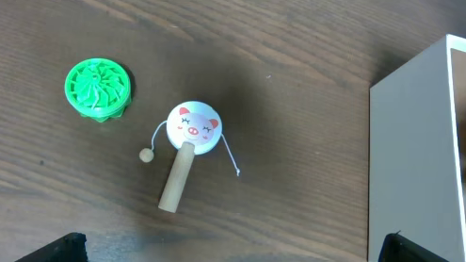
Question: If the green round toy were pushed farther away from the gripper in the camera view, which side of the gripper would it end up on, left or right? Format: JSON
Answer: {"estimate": "left"}

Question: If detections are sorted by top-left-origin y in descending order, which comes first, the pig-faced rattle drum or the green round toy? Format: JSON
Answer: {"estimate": "the pig-faced rattle drum"}

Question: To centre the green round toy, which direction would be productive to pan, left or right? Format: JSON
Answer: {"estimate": "left"}

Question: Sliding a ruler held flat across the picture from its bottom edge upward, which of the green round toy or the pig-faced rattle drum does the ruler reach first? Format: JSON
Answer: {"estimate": "the pig-faced rattle drum"}

